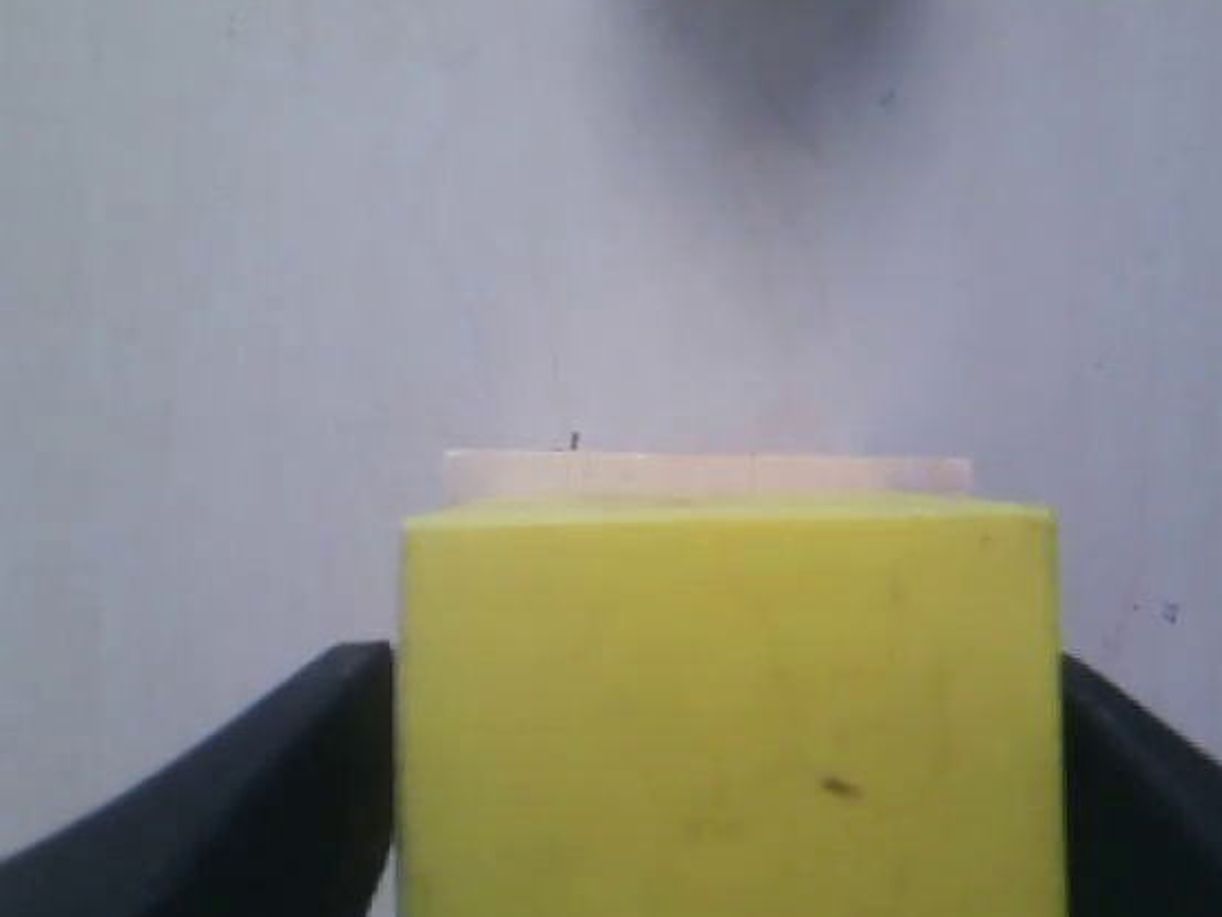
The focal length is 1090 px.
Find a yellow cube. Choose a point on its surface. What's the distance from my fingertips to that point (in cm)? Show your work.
Where the fingertips would meet: at (719, 728), depth ≈ 12.0 cm
Yellow cube: at (731, 751), depth ≈ 10.0 cm
Ahead = object depth − fingertip depth = 10.0 − 12.0 = -2.0 cm
Right of the fingertips ≈ 0.1 cm
Down from the fingertips ≈ -0.3 cm
Straight-line distance = √(ahead² + right² + down²) = √((-2.0)² + 0.1² + (-0.3)²) = 2.0 cm
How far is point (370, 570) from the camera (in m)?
0.233
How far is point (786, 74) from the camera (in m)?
0.240
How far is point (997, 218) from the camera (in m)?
0.243
